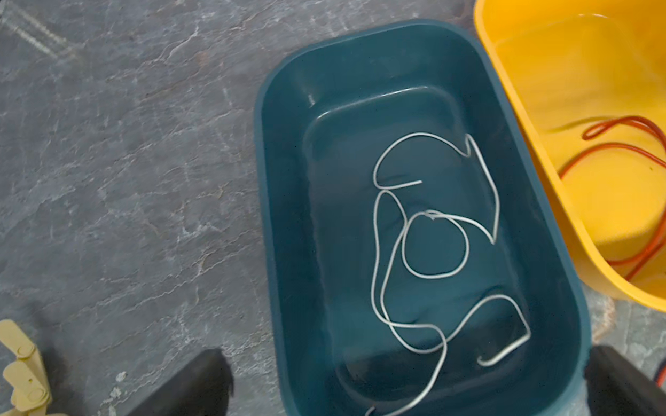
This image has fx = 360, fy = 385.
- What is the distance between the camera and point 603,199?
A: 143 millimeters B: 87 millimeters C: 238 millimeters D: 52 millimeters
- C: 238 millimeters
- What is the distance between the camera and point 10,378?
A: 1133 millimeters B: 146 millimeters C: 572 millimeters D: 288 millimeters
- D: 288 millimeters
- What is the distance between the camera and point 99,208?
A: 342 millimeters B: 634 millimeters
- A: 342 millimeters
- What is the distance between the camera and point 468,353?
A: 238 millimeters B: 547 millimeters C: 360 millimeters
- A: 238 millimeters
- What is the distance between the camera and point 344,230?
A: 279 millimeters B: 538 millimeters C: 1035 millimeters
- A: 279 millimeters
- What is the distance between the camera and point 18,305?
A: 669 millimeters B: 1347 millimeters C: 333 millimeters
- C: 333 millimeters
